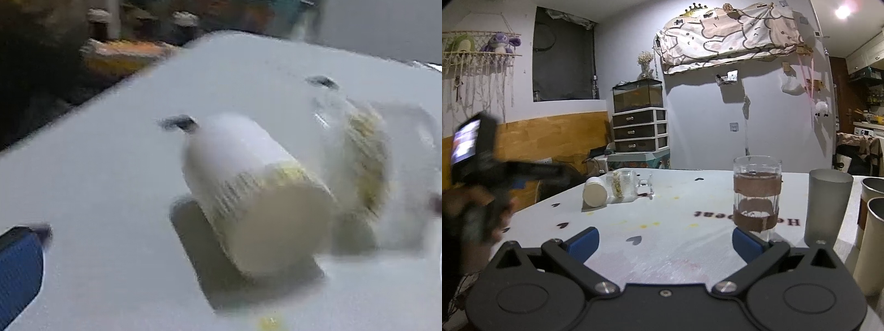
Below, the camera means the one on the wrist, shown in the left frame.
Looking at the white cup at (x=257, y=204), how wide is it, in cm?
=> ~5.7 centimeters
